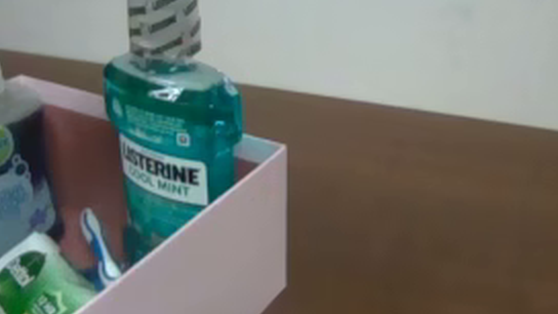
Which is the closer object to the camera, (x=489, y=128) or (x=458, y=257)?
(x=458, y=257)

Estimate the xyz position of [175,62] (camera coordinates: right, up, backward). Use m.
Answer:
(-0.047, 0.043, -0.315)

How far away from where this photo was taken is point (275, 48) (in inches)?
25.90

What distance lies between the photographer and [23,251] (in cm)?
36.2

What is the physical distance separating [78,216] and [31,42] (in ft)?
1.262

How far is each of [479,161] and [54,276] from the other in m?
0.341

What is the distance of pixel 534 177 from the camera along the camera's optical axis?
1.667 ft

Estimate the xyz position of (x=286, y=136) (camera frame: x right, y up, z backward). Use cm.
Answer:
(0.8, 1.7, -57.5)

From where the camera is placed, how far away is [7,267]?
1.166 feet

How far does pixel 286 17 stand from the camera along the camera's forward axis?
0.639 meters

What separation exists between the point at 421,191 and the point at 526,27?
0.187 m

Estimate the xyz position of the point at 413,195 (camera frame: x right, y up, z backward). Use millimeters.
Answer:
(100, -29, -484)

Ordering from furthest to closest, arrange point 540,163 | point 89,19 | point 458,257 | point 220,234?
point 89,19, point 540,163, point 458,257, point 220,234

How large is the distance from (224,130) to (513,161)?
307 mm

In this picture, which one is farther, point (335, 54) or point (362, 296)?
point (335, 54)

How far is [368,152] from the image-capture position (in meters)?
0.547

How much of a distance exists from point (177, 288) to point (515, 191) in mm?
300

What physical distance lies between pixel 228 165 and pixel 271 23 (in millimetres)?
341

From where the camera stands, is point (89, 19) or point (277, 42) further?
point (89, 19)

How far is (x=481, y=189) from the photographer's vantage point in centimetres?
49.2

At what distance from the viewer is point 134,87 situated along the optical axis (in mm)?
322

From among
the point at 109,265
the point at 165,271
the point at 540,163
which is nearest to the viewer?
the point at 165,271

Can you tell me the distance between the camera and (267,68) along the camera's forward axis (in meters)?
0.671
